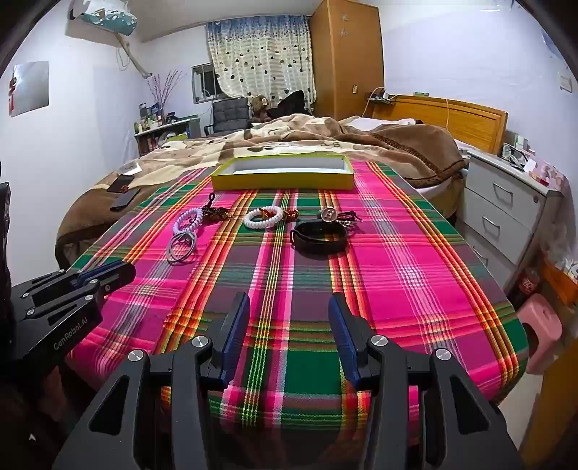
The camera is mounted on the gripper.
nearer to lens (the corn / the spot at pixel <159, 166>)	not found
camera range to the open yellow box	40 cm
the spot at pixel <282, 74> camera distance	221 cm
